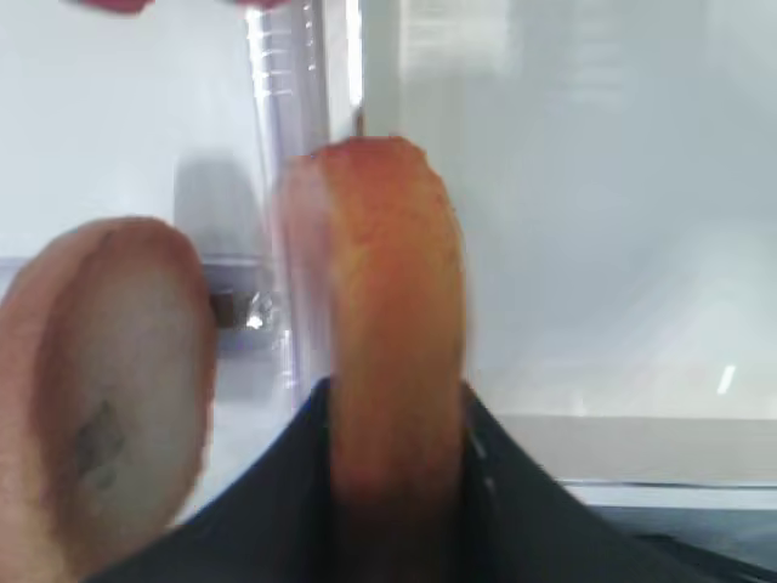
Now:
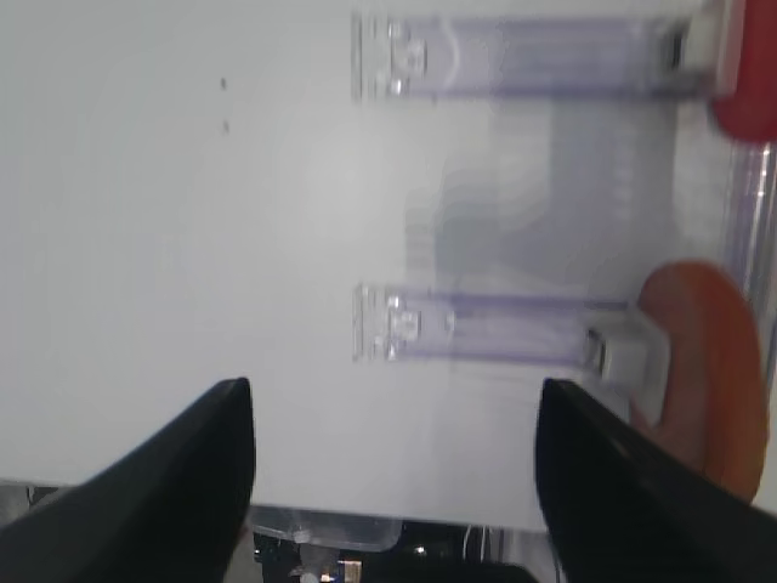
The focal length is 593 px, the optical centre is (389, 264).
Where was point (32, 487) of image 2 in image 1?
out of view
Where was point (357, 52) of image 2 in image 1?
out of view
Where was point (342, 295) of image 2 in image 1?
out of view
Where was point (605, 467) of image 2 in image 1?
on the gripper
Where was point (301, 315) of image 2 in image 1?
out of view
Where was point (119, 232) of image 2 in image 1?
out of view
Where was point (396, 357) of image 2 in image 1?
out of view
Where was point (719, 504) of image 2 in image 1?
on the gripper
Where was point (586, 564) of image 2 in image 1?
on the gripper
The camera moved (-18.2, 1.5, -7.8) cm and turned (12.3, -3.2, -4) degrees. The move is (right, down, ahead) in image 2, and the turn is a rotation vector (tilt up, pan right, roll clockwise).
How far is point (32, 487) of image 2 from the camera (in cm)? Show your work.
Match in image 1: out of view, so can't triangulate
Estimated depth ≈ 34.5 cm
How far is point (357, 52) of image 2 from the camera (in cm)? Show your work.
Match in image 1: out of view, so can't triangulate
Estimated depth ≈ 27.0 cm
